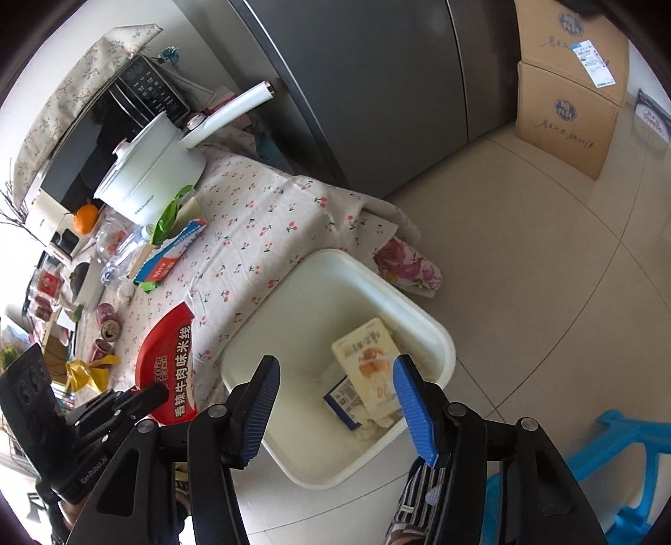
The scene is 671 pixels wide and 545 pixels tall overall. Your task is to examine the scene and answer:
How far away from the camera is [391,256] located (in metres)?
0.381

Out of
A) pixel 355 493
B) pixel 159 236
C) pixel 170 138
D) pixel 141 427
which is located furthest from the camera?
pixel 355 493

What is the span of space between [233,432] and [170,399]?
0.162m

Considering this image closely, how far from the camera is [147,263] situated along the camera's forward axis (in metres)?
0.292

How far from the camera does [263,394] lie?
94mm

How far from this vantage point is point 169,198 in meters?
0.407

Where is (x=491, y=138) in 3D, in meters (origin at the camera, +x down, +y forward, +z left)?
(-0.516, 0.626, -0.509)

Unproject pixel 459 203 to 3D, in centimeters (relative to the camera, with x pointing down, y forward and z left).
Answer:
(-23.3, 57.8, -31.0)

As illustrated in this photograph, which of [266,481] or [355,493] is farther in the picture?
[266,481]

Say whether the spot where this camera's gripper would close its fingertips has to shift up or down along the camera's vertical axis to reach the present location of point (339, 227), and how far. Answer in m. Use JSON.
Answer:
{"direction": "up", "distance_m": 0.116}

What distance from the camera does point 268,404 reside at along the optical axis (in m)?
0.098

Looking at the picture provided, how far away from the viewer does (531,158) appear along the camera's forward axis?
54.8cm

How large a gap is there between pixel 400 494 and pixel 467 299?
1.378 ft

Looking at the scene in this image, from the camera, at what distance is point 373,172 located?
0.528m

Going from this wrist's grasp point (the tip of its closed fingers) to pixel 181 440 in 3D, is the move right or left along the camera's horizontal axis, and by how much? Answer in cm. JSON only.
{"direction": "left", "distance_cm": 5.2}

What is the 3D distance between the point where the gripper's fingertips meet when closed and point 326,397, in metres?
0.391

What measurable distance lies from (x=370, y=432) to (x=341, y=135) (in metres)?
0.556

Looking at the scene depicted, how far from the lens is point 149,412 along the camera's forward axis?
0.148m

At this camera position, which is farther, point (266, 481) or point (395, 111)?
point (266, 481)

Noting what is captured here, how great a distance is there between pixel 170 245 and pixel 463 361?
53.6 cm

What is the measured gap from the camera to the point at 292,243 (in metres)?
0.281

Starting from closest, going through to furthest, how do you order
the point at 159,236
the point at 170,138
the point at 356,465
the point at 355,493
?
1. the point at 356,465
2. the point at 159,236
3. the point at 170,138
4. the point at 355,493

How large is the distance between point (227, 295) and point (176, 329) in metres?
0.106

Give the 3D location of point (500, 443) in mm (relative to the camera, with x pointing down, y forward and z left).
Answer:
(48, 61, -53)

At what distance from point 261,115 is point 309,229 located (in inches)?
26.91

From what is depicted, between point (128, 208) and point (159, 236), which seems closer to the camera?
point (159, 236)

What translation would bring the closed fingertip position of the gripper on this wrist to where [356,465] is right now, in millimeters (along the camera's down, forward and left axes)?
(127, 79, -17)
